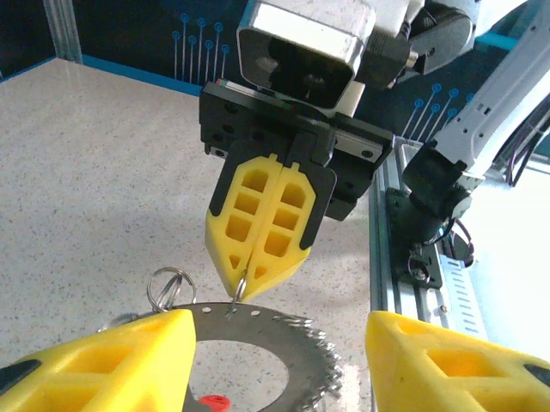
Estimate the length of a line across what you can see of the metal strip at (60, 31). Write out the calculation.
True span: about 5.4 cm
Edges: (50, 33), (76, 29)
Span in pixels = sqrt((76 - 50)^2 + (33 - 29)^2) = 26 px
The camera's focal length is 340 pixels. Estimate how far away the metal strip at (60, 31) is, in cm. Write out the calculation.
Depth = focal length * true span / span in pixels = 340 * 5.4 / 26 = 70.6 cm
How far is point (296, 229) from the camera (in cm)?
15.2
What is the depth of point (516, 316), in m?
0.45
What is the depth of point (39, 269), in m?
0.36
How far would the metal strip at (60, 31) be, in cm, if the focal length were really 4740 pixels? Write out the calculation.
Depth = focal length * true span / span in pixels = 4740 * 5.4 / 26 = 984.5 cm
